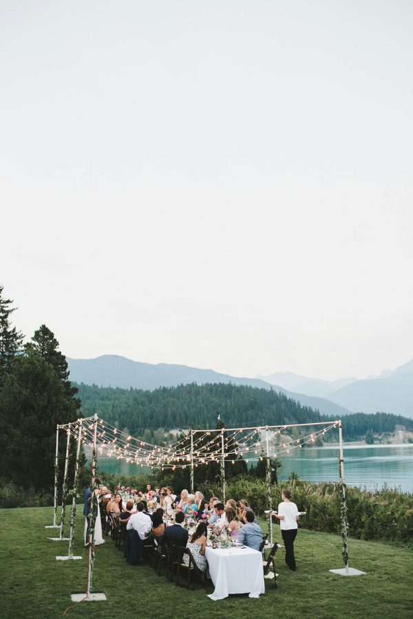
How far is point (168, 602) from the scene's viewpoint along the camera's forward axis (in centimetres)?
916

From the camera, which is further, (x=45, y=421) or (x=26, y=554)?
(x=45, y=421)

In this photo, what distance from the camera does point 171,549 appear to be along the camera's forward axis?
10.7 metres

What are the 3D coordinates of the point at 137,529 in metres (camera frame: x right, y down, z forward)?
(-1.60, 5.11, 12.38)

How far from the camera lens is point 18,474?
31.2 m

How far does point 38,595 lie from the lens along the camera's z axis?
9.37m

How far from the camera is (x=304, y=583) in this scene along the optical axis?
10453 mm

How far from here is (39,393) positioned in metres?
31.8

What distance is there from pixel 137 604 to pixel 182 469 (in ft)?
69.2

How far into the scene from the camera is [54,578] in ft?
35.0

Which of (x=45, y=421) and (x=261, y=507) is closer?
(x=261, y=507)

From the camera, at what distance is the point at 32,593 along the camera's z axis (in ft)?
31.2

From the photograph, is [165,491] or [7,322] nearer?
[165,491]

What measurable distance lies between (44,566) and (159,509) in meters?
2.78

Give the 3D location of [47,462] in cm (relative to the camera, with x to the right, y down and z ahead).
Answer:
(-919, 883, 3080)

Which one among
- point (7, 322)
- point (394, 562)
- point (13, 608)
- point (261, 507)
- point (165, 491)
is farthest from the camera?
point (7, 322)

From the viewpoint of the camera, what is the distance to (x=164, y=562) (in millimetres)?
12031

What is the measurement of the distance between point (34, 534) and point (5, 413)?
51.3 feet

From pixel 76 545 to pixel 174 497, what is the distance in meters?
3.68

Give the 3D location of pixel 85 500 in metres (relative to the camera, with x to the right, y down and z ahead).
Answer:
(-3.11, 4.91, 13.74)

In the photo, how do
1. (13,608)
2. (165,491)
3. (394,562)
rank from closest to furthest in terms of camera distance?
(13,608)
(394,562)
(165,491)

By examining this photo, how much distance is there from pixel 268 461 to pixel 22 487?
948 inches

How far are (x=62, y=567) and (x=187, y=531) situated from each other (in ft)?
10.3
